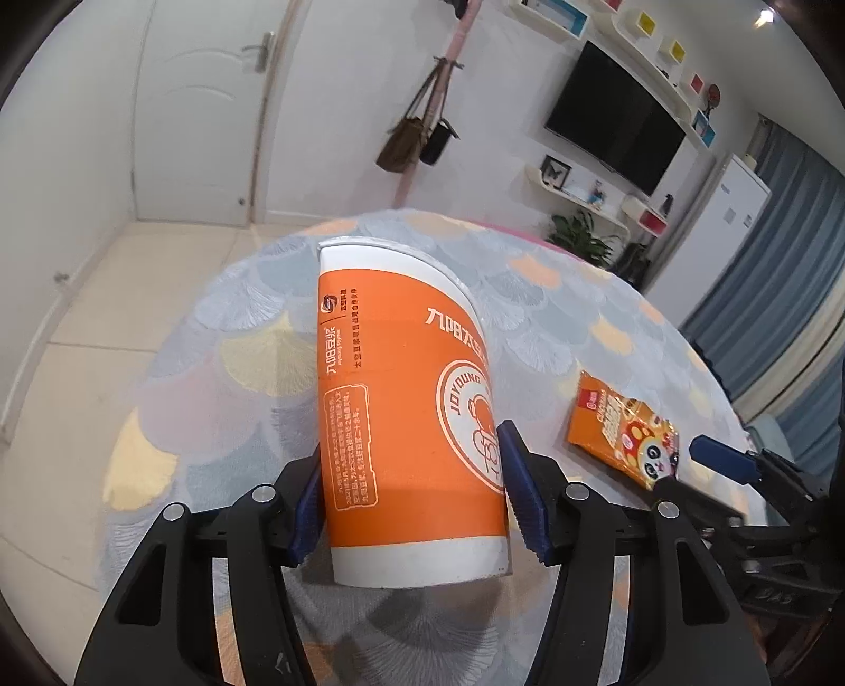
1. Can you estimate how wide the tapered orange-and-white paper cup actually is?
2.2 in
2. which of the tapered orange-and-white paper cup and the round scale-patterned tablecloth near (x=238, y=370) does the camera see from farther away
the round scale-patterned tablecloth
